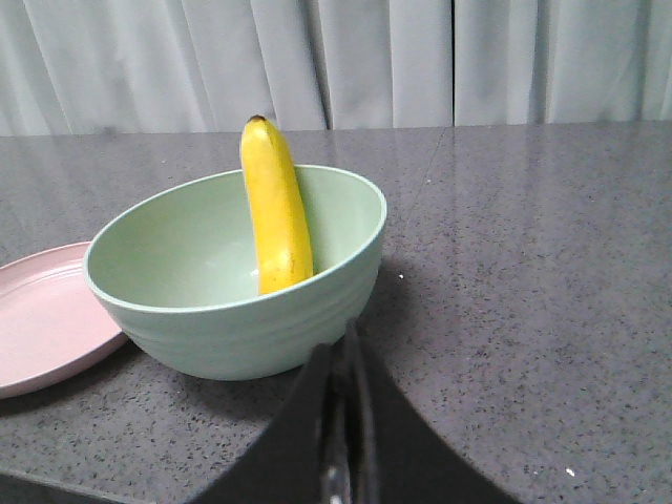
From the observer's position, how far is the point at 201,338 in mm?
277

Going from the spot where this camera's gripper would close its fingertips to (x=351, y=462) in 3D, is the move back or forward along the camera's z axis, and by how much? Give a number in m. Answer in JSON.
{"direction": "back", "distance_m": 0.018}

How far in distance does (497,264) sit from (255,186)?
8.30 inches

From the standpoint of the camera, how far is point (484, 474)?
0.885 feet

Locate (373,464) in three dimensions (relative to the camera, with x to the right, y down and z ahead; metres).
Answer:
(0.005, 0.030, 0.069)

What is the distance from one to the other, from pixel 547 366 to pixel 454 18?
0.536 m

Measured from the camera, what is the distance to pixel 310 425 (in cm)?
7.9

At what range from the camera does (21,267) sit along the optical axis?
48.9cm

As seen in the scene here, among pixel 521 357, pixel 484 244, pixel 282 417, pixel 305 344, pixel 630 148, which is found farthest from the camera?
pixel 630 148

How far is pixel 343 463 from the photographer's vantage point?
10.2 cm

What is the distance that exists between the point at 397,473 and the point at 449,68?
2.414 feet

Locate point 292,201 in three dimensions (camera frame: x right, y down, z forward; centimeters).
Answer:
(-3.1, -3.0, 39.4)

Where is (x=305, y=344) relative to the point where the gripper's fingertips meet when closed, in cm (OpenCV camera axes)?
(-1.9, 2.9, 18.4)

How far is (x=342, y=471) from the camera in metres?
0.101

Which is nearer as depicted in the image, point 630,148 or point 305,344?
point 305,344

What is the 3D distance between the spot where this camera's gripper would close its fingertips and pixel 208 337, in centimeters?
17.5

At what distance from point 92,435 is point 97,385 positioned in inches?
1.85

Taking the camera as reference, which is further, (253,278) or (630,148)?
(630,148)

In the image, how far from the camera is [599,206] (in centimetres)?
50.2

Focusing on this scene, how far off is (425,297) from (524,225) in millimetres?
147

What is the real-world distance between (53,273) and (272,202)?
252 mm

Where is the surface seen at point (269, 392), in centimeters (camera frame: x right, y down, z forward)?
(-4.2, 10.0, 34.0)

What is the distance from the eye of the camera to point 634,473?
0.259m

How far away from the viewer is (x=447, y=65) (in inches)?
28.70

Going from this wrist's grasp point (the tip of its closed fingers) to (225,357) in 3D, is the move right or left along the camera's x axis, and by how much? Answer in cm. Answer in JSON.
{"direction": "left", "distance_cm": 6.3}

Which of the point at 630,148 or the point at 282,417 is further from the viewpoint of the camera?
the point at 630,148

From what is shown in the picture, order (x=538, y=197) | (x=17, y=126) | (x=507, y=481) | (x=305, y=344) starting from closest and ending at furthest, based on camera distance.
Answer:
1. (x=507, y=481)
2. (x=305, y=344)
3. (x=538, y=197)
4. (x=17, y=126)
